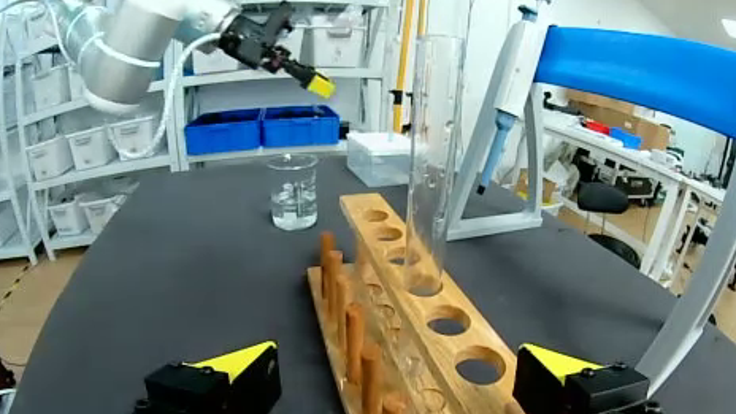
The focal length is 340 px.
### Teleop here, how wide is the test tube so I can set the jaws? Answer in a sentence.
The estimated width of the test tube is 2.0 cm.

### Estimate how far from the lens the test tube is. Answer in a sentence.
The range from the camera to the test tube is 12.3 cm.

